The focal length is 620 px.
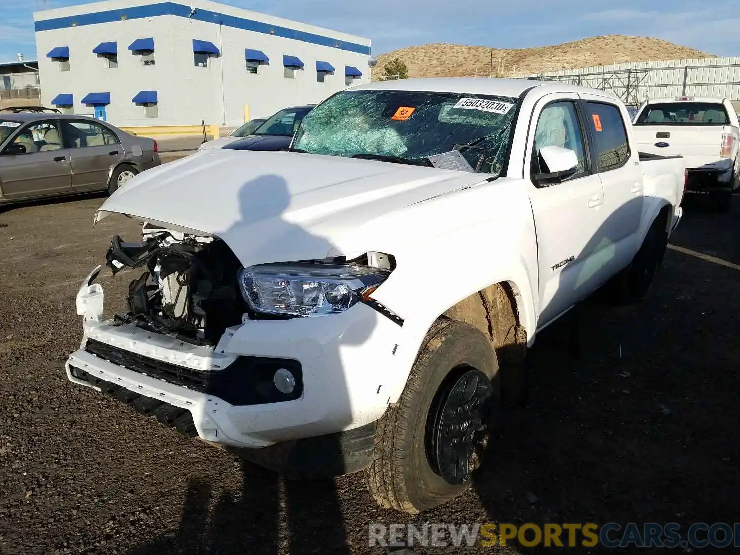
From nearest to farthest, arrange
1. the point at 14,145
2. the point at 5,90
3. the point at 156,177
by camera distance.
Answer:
the point at 156,177, the point at 14,145, the point at 5,90

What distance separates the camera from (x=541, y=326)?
12.1 ft

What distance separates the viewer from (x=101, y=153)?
11.3m

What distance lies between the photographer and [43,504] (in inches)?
115

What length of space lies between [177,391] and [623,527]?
2.02m

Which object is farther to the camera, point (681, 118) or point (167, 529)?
point (681, 118)

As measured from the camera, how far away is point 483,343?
2893 millimetres

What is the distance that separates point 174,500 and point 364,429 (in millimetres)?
1143

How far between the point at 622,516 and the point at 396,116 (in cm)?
255

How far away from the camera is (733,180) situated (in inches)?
417

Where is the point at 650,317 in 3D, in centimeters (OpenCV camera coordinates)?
(246, 35, 541)

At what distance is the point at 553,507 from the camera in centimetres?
287

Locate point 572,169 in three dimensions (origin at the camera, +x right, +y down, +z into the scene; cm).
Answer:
(115, -61, 349)

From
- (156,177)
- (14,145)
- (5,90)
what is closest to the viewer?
(156,177)

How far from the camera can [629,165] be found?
15.5ft

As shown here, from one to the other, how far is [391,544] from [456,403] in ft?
2.15

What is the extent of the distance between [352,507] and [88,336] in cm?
153

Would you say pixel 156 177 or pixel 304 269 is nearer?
pixel 304 269

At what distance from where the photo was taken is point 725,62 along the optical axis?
28.0 m

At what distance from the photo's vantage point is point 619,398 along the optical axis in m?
3.94

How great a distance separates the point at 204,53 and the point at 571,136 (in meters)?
34.1

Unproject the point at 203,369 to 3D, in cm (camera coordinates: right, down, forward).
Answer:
(-66, 37, 248)

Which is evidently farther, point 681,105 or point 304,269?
point 681,105
